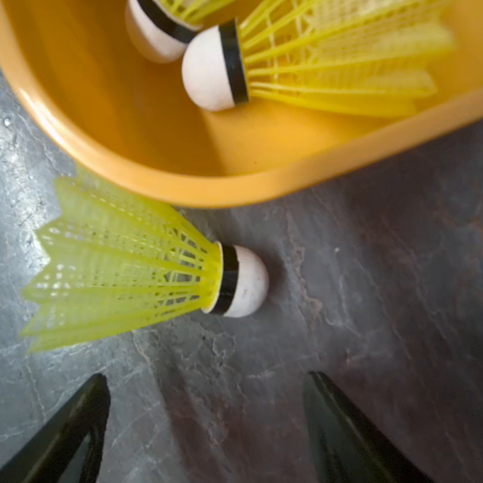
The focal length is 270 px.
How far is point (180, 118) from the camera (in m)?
0.120
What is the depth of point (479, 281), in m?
0.125
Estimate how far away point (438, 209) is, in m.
0.125
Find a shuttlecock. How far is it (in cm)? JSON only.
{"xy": [337, 56], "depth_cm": 8.2}
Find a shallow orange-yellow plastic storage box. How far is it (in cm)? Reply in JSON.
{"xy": [203, 146], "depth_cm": 12.0}
